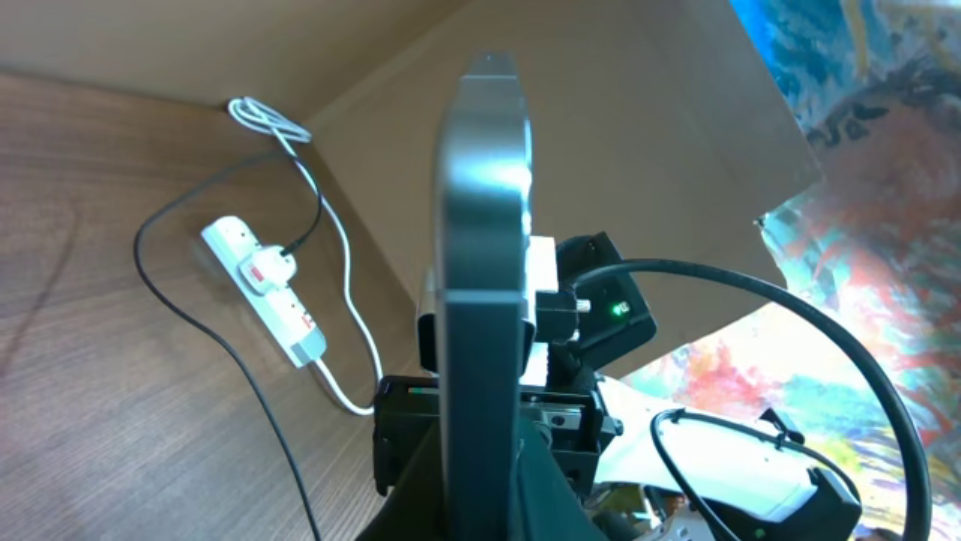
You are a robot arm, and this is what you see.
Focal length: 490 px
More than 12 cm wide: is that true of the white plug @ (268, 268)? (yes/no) no
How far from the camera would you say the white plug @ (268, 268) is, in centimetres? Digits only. 56.5
